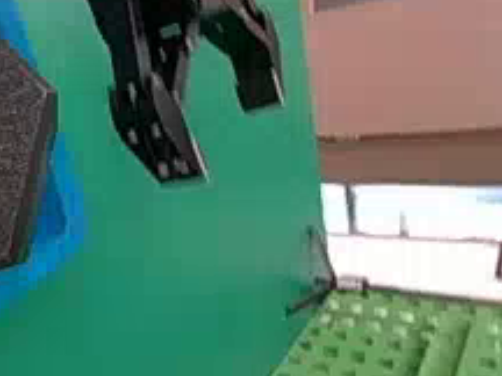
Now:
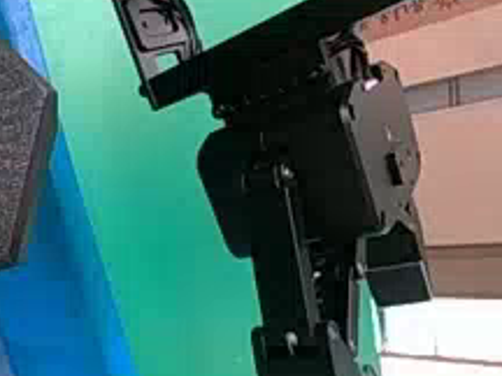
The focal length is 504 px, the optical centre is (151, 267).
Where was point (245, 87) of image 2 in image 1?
out of view
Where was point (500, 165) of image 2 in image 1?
[472, 50]
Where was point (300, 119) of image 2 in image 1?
out of view
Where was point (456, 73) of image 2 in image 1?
out of view
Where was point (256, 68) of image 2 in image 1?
out of view
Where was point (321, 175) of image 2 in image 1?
out of view
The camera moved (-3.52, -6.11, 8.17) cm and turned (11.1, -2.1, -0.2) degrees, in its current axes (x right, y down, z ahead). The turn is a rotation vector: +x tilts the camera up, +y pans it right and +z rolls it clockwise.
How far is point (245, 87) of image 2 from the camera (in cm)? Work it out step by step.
Match in image 1: out of view, so can't triangulate
Depth ≈ 15.9 cm
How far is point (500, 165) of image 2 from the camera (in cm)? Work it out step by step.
Match in image 1: (472, 50)
Lens distortion: too large to triangulate
Depth ≈ 201.9 cm
